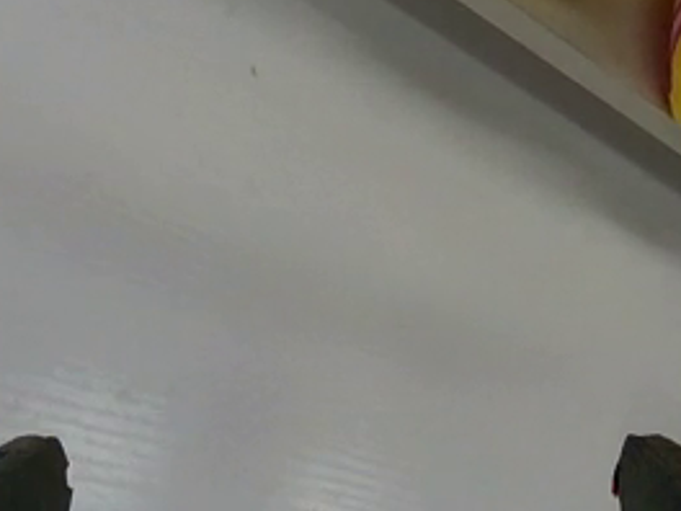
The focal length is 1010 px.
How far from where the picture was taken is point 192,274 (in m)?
0.351

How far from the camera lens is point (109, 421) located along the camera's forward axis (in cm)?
32.3

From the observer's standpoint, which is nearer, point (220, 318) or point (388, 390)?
point (220, 318)

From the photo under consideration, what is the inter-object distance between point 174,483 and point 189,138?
0.393 ft

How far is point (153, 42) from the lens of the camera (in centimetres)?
35.9

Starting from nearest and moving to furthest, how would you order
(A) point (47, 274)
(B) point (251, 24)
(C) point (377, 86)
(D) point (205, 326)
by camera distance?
1. (A) point (47, 274)
2. (D) point (205, 326)
3. (B) point (251, 24)
4. (C) point (377, 86)

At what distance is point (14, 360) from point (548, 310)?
23.7cm

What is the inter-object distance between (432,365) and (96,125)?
15.9 centimetres

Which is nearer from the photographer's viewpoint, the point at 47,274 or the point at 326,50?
the point at 47,274

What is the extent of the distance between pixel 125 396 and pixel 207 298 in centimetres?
4.6

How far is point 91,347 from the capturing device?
32.5 centimetres

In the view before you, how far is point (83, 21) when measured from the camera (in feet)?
1.134

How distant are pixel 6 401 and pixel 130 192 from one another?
0.081 metres

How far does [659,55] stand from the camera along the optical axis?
0.418 m

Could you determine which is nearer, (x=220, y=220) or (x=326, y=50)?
(x=220, y=220)

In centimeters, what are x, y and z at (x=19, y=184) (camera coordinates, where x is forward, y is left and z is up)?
(32.2, 10.0, 2.2)

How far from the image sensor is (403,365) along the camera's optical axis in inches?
15.58

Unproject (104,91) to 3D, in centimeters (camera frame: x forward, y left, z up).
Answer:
(34.5, 7.8, 5.4)

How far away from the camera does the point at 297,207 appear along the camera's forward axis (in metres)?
0.381

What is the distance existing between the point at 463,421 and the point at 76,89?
0.195 m

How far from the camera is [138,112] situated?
1.150 feet

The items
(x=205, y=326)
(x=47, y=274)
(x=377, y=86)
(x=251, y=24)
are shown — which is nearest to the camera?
(x=47, y=274)

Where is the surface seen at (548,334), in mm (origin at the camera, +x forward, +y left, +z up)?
(445, -93, -35)
